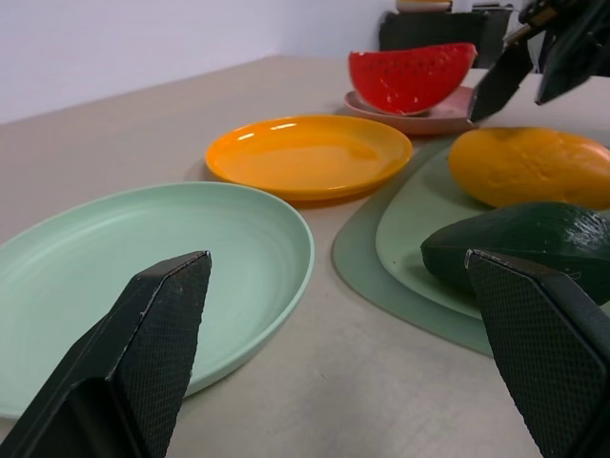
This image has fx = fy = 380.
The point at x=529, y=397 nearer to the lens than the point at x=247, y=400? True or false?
True

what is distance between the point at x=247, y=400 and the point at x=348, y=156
Close to 26.7 centimetres.

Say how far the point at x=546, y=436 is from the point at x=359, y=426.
The distance is about 9.3 centimetres.

